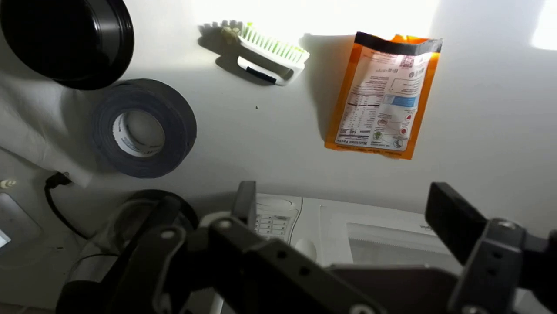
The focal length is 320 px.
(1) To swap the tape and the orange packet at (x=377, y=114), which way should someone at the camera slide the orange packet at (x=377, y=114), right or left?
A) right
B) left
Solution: B
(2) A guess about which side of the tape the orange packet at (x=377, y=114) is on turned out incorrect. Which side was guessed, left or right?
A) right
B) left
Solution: B
